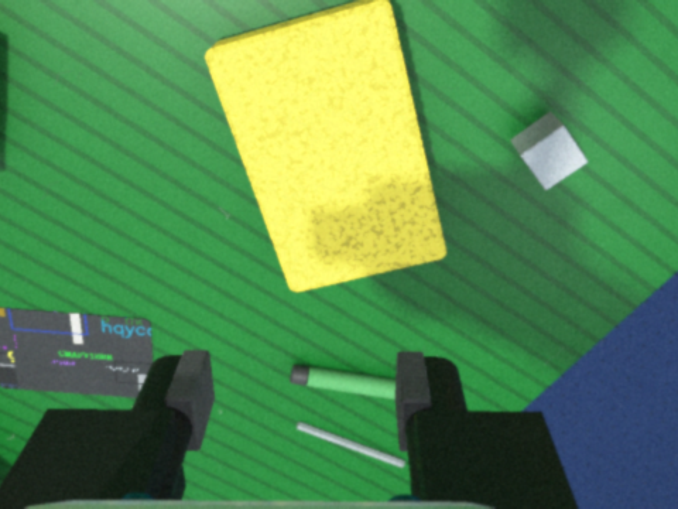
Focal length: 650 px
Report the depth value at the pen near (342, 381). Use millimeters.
346 millimeters, roughly.
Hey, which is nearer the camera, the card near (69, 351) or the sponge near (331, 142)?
The sponge is nearer the lens.
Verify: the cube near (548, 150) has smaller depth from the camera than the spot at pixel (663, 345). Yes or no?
yes
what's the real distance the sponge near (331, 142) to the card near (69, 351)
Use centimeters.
About 19.1 centimeters.
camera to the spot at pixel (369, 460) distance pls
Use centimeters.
That's 38.6 centimeters.
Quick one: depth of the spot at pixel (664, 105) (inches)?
Somewhere near 11.1 inches.
